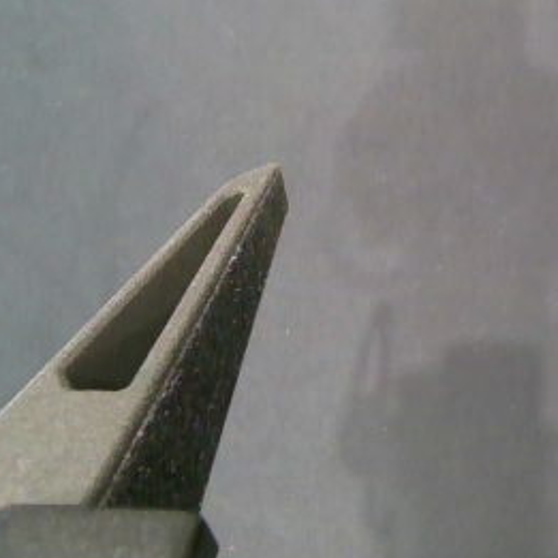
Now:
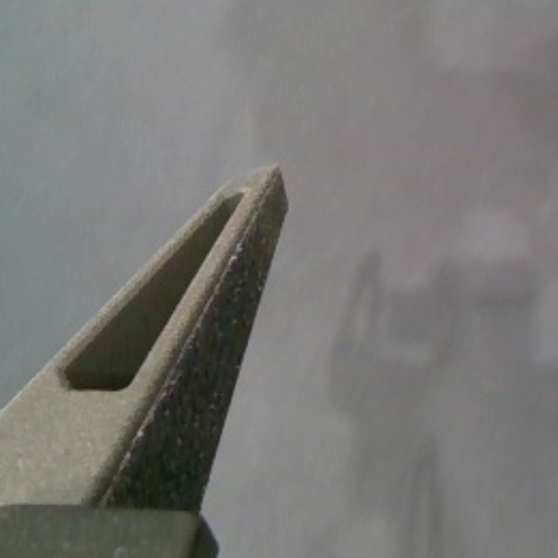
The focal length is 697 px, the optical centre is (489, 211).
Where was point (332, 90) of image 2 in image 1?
[478, 34]
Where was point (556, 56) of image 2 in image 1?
out of view
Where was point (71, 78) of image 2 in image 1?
out of view
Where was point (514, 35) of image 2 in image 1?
out of view
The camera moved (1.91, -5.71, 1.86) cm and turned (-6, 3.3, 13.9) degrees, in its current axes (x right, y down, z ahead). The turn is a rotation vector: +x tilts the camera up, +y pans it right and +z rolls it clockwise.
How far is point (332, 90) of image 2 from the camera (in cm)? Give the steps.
Match in image 1: (478, 34)
Lens distortion: small
With the camera's turn undone = (478, 34) rotated by (6, -3.3, -13.9) degrees = (384, -33)
Disparity in y = -33 - 90 = -123 px
Pixels from centre = -33 - 211 = -244 px
Depth = (focal length × move down - pixels from centre × move ahead) / disparity = (697 × (-5.71) - (-244) × 1.86) / (-123) = (-3979.87 - (-453.84)) / (-123) = -3526.03 / (-123) = 28.7 cm
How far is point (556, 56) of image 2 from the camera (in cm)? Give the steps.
Match in image 1: out of view, so can't triangulate
Depth ≈ 29.3 cm
